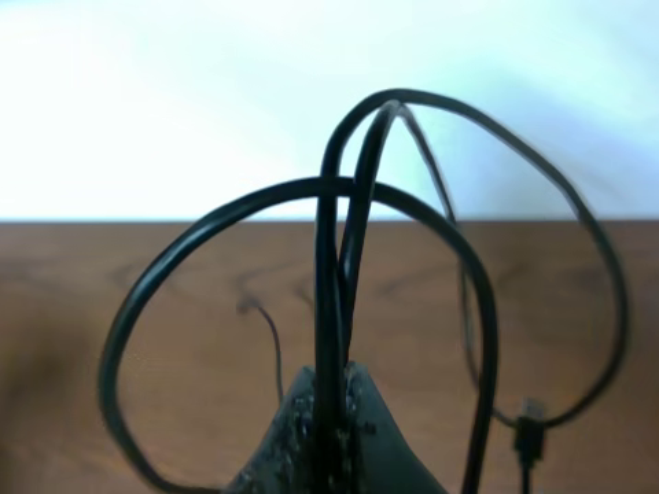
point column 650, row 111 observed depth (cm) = 40.3
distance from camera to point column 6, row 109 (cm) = 53.2
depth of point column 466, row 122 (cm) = 44.5
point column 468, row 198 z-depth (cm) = 53.8
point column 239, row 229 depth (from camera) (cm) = 65.0
